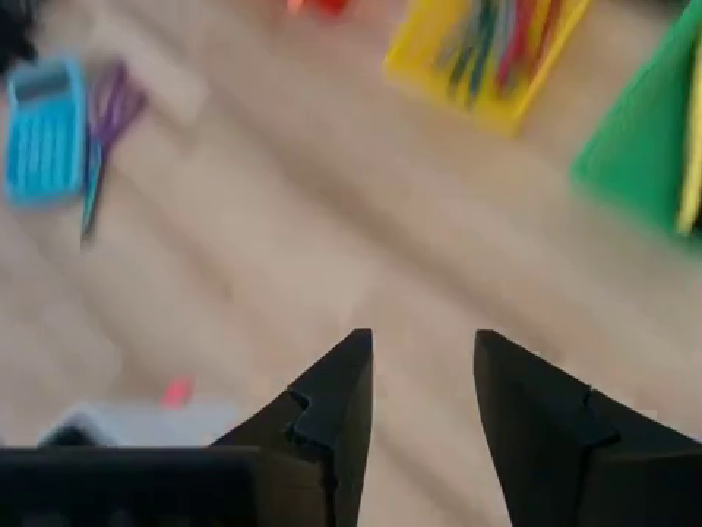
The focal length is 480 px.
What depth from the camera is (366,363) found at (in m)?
0.088

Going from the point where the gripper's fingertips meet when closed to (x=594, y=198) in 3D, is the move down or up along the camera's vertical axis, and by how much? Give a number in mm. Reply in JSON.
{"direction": "up", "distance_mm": 67}

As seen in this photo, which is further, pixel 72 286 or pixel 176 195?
pixel 72 286

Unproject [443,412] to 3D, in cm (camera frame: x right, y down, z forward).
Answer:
(7.2, 11.5, 36.2)

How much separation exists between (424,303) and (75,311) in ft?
1.284

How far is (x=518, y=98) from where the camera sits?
36.6cm

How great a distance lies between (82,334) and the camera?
0.526 metres

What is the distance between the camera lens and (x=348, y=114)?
0.430m

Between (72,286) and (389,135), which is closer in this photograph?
(389,135)

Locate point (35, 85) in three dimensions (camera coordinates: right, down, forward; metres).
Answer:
(-0.363, -0.206, 0.572)

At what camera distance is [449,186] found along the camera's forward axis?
0.384m

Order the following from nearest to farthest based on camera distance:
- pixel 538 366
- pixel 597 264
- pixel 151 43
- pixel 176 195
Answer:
pixel 538 366 < pixel 597 264 < pixel 176 195 < pixel 151 43

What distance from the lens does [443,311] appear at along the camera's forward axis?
14.69 inches

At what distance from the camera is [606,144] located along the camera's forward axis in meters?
0.307

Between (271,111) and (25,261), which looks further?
(25,261)

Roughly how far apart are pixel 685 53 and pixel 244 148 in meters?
0.372

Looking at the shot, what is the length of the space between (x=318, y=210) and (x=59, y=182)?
1.007 ft

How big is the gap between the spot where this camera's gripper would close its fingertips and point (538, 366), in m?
0.030

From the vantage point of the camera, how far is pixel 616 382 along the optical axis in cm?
31.7

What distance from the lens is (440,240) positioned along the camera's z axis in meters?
0.381

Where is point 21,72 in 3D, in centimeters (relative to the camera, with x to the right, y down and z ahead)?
(-38.3, -22.3, 57.9)

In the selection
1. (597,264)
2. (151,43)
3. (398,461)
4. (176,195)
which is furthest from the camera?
(151,43)

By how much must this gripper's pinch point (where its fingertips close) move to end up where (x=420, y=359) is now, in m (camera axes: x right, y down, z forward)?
(0.038, 0.057, 0.267)

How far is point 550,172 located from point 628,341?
13.6cm

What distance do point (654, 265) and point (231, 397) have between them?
36.4cm

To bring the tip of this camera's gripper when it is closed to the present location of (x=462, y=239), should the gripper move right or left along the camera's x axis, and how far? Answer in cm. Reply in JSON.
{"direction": "right", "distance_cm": 7.2}

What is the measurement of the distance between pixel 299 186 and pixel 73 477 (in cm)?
41.5
